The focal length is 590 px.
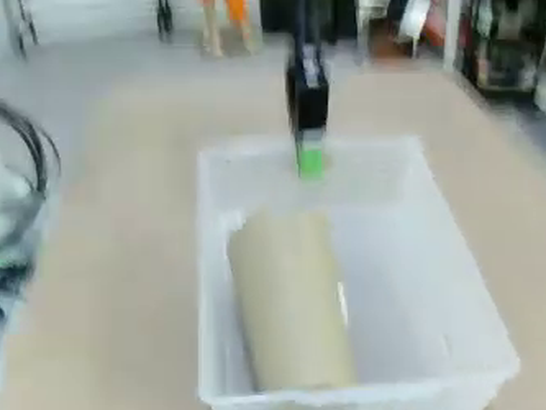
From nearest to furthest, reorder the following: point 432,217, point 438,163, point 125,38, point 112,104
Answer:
point 432,217 < point 438,163 < point 112,104 < point 125,38

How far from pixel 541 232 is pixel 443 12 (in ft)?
8.582

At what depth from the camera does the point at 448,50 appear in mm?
2935

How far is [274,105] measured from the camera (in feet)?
2.836

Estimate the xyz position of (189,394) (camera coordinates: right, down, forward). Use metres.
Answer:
(-0.065, 0.147, 0.442)

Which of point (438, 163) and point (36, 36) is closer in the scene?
point (438, 163)

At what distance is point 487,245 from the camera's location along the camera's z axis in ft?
1.939

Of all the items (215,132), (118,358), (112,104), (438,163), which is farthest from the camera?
(112,104)

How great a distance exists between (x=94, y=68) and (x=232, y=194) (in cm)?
304.0

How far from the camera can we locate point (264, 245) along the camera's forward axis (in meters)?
0.443

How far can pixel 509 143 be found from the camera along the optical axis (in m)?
0.769

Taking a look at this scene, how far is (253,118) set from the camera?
82.8 centimetres

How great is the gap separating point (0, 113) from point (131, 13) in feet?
11.040

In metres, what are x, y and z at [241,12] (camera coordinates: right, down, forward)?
(-0.174, -1.144, 3.391)

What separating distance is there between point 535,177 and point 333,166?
0.968 ft

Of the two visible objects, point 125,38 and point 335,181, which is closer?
point 335,181

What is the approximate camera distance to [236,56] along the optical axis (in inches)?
133.45

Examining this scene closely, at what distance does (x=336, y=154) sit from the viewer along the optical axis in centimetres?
56.8

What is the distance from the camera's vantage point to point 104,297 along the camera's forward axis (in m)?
0.535

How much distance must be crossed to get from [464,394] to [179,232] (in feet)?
1.135

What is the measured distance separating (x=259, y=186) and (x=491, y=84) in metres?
2.620

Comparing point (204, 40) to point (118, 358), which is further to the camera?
point (204, 40)

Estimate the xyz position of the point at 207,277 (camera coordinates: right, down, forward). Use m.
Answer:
(-0.049, 0.054, 0.440)
